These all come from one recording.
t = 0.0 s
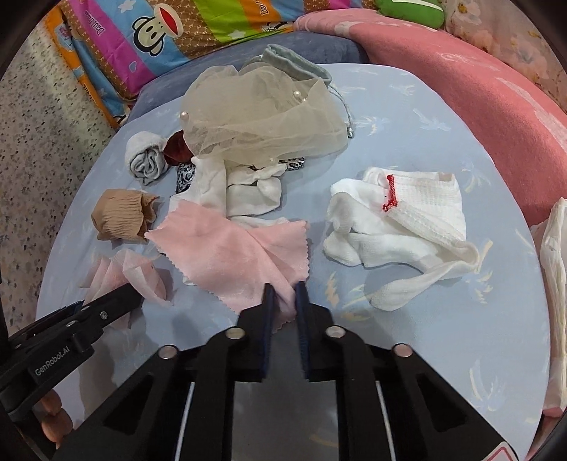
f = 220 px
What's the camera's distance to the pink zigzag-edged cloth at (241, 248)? about 12.1 centimetres
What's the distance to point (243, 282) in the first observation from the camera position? about 11.7 centimetres
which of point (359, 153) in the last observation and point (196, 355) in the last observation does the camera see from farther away point (359, 153) in the last observation
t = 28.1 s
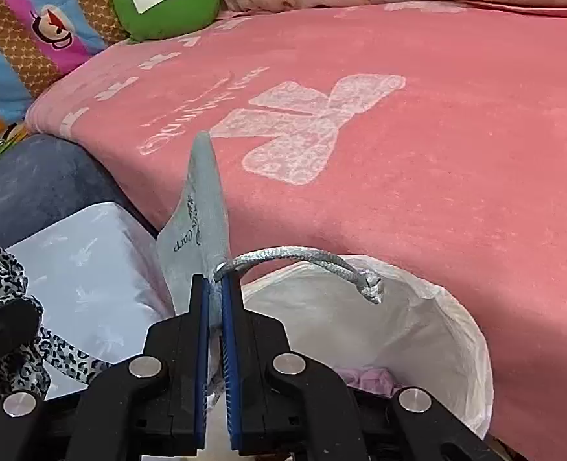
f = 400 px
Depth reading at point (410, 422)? about 6.9 centimetres
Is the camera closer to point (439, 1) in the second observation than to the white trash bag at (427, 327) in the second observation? nope
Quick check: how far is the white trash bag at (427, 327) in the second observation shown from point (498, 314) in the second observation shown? about 7.5 centimetres
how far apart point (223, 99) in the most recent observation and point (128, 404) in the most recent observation about 65.1 centimetres
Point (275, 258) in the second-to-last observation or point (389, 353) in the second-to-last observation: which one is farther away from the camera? point (275, 258) in the second-to-last observation
